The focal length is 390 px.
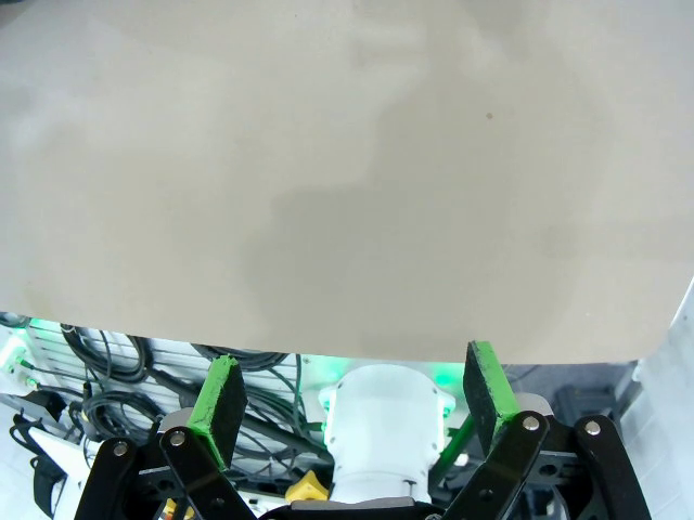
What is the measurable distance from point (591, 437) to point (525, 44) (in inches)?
6.95

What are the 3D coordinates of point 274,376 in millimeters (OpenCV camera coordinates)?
(-106, 152, 547)

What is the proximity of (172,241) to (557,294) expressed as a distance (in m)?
0.266

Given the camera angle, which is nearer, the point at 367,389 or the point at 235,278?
the point at 235,278

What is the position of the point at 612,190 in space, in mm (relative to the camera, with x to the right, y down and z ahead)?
(157, -48, 194)

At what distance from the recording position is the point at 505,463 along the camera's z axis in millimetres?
77

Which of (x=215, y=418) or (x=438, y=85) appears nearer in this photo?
(x=215, y=418)

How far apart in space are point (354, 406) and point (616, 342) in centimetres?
31.1

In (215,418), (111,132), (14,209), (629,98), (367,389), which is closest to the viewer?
(215,418)

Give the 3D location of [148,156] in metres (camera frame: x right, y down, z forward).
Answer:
(-0.127, -0.073, 0.220)

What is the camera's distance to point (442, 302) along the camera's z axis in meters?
0.255

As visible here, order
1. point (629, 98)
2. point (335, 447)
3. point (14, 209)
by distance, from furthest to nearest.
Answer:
point (335, 447), point (14, 209), point (629, 98)

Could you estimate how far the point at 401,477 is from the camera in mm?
377

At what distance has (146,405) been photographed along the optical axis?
63.9cm

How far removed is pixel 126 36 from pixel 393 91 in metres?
0.161

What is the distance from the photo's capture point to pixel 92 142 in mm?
217

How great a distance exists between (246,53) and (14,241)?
0.297 m

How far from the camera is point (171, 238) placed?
25.4 cm

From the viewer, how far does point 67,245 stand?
271mm

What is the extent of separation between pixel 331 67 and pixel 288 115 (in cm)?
3.5

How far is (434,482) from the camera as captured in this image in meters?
0.436

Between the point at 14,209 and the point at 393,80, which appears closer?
the point at 393,80

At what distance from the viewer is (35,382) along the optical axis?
609 millimetres
